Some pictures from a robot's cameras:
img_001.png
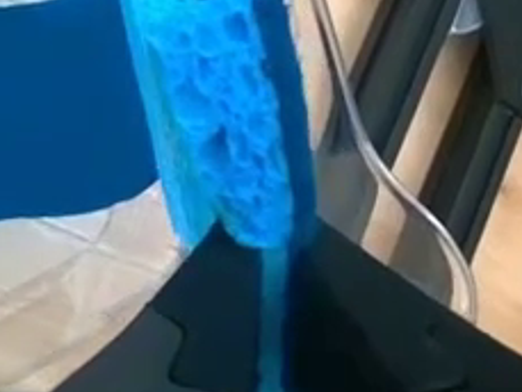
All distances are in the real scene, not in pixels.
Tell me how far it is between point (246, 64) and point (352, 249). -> around 27 mm
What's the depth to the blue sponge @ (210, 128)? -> around 92 mm
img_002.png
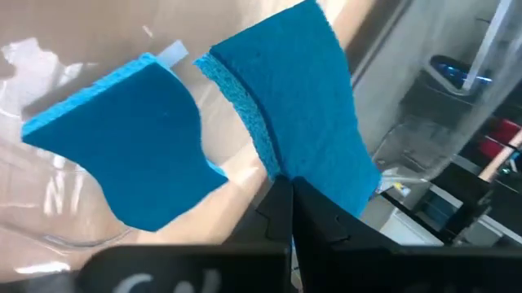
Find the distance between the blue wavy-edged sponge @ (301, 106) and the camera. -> around 121 mm
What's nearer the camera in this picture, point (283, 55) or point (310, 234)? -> point (310, 234)
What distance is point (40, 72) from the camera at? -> around 112 mm
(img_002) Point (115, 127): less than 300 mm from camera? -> yes
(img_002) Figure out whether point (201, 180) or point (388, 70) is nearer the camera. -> point (201, 180)
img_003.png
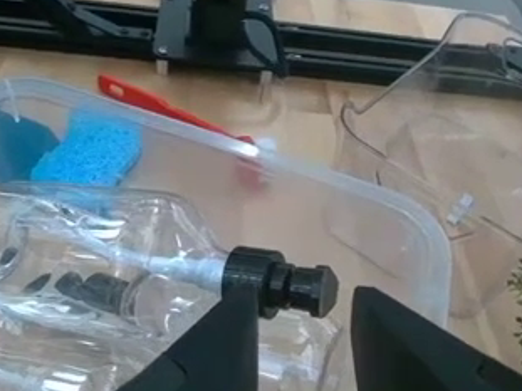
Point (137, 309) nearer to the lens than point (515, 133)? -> yes
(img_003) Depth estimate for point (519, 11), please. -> around 2710 mm
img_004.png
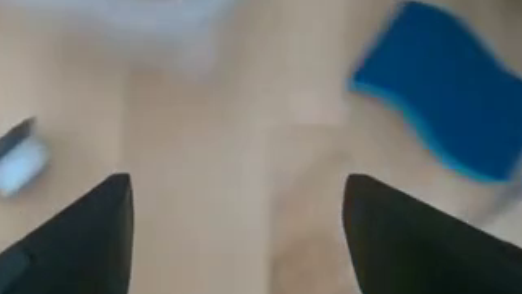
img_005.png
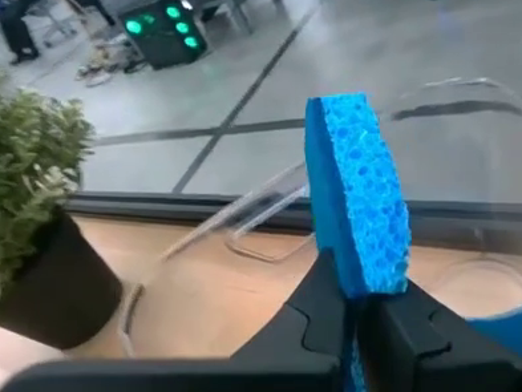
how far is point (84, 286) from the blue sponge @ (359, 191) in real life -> around 271 mm
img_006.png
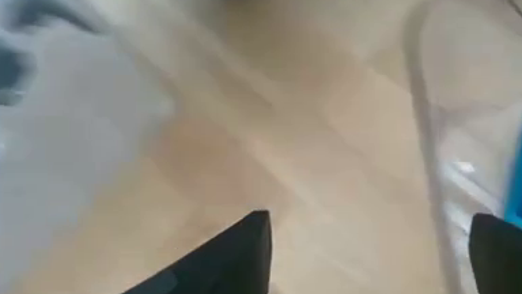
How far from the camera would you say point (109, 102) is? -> around 333 mm
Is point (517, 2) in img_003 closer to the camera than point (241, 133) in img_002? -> no
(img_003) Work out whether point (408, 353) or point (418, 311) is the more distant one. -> point (418, 311)
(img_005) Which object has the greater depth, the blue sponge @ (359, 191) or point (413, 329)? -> the blue sponge @ (359, 191)
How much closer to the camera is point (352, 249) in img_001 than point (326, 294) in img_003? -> 132 mm
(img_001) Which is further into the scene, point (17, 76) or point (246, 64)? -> point (17, 76)
